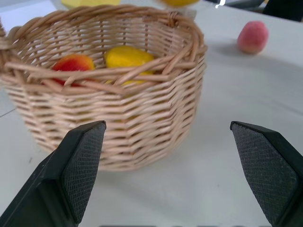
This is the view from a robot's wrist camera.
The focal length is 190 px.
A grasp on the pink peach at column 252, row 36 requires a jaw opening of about 5.8cm.
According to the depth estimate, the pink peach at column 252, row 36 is 37.6cm from the camera.
